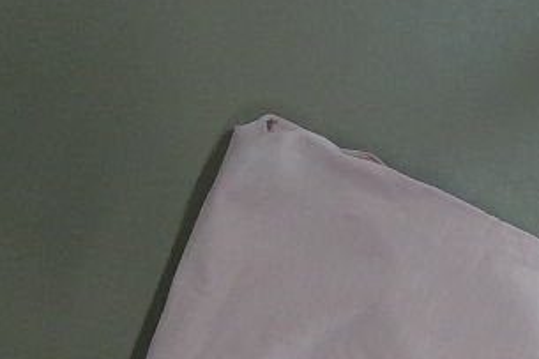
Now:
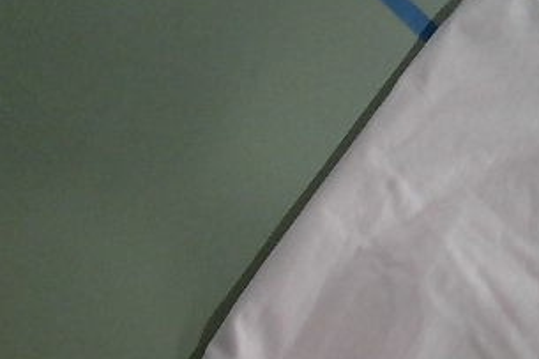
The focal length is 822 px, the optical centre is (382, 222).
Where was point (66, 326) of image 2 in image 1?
out of view
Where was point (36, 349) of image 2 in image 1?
out of view
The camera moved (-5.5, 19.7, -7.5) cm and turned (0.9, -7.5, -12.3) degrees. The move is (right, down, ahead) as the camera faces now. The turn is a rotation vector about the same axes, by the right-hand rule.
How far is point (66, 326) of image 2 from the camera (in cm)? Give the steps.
Same point in image 1: out of view, so can't triangulate
Depth ~ 28.9 cm
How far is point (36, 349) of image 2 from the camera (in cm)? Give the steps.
Same point in image 1: out of view, so can't triangulate
Depth ~ 28.5 cm
